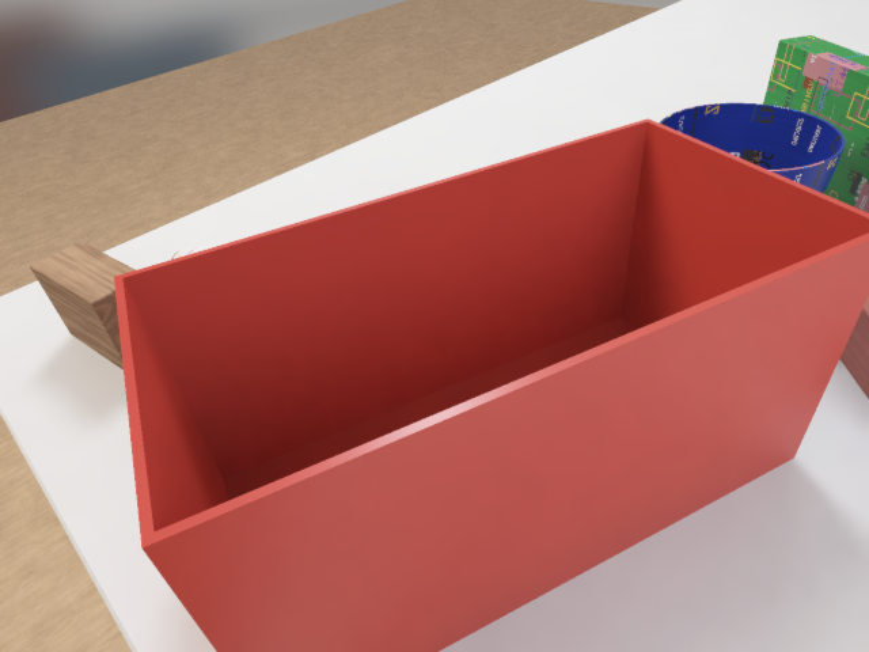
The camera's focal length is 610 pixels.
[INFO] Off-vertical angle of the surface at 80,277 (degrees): 90
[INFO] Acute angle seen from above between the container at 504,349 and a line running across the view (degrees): 26
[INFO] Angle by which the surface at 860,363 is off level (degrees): 90
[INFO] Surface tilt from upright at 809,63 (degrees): 0
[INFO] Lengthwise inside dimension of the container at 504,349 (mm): 267
